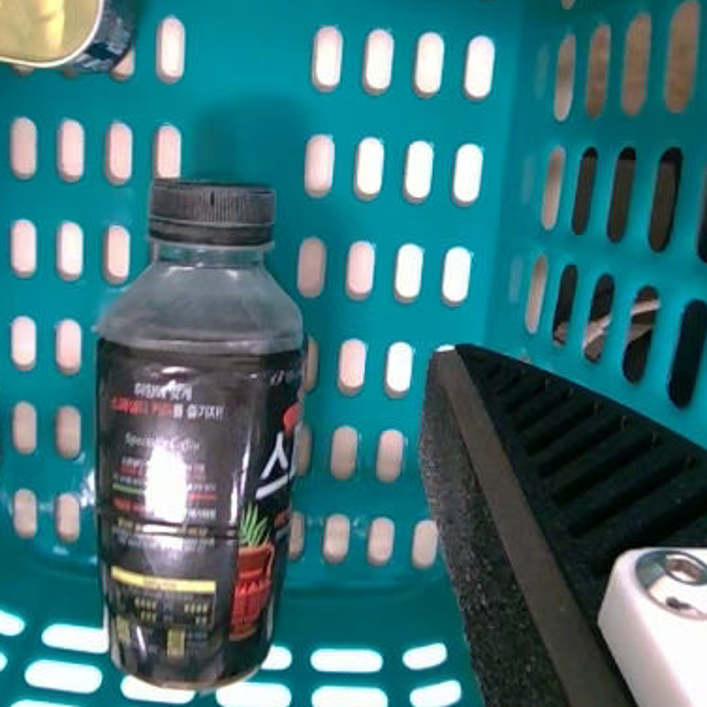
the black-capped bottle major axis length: 6.4 inches.
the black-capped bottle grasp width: 2.4 inches.
